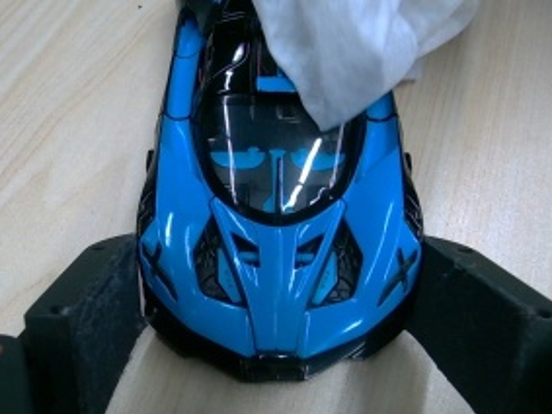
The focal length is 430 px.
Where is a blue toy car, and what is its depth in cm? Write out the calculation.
Location: (279, 213)
Endpoints: (150, 168), (422, 229)
Size in pixels = √((422 - 150)² + (229 - 168)²) = 279 px
Real size ≈ 6.0 cm
Depth = focal length · real size / size in pixels = 430 · 6.0 / 279 = 9.2 cm
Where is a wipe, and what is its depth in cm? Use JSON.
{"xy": [348, 43], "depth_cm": 8.8}
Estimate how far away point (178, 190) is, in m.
0.091
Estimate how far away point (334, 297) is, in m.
0.086
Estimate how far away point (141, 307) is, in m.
0.094
